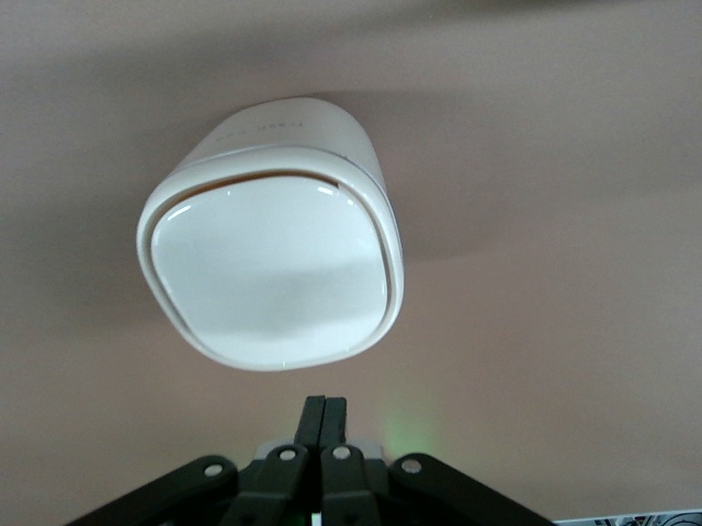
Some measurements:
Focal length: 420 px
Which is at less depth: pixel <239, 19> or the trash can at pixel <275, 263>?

trash can at pixel <275, 263>

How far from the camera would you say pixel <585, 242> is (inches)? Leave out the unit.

14.6

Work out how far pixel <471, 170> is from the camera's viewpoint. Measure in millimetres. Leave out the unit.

331

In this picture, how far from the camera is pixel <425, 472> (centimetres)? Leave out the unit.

9.8

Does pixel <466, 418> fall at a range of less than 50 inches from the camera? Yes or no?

Yes.

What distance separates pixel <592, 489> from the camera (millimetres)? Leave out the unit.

616

